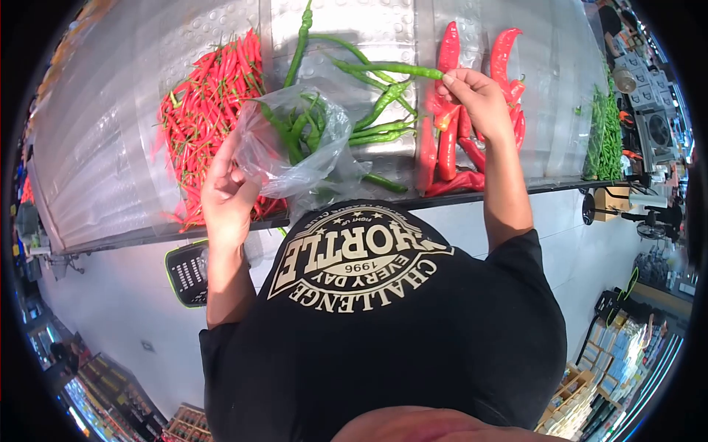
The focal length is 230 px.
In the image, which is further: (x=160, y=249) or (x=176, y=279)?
(x=160, y=249)

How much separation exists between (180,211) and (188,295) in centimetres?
91.0

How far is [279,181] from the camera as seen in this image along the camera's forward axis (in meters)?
0.289

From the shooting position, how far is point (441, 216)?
1.595 m

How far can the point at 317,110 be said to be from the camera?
378 mm

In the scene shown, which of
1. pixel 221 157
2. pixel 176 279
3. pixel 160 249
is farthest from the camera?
pixel 160 249

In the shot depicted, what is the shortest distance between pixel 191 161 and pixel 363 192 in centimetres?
42.2

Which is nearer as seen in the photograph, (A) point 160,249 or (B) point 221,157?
(B) point 221,157

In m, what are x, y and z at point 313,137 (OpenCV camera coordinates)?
(-0.078, -0.147, 0.391)

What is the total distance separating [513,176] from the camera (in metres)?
0.287

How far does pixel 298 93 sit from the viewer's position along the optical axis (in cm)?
34.5

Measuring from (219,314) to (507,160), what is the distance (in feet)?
1.694

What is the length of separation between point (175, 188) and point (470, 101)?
659mm

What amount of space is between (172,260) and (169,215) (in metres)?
0.796

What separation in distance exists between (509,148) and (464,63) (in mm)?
283

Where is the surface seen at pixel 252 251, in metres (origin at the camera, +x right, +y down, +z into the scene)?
(-0.686, 0.218, 1.385)

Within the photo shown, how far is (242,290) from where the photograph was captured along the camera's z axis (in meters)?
0.324

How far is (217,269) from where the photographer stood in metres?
0.273

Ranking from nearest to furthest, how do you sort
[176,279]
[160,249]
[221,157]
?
1. [221,157]
2. [176,279]
3. [160,249]

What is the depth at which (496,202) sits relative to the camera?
1.078 ft

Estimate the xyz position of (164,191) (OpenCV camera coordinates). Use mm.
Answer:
(-523, -75, 454)

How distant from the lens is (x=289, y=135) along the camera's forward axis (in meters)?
0.386
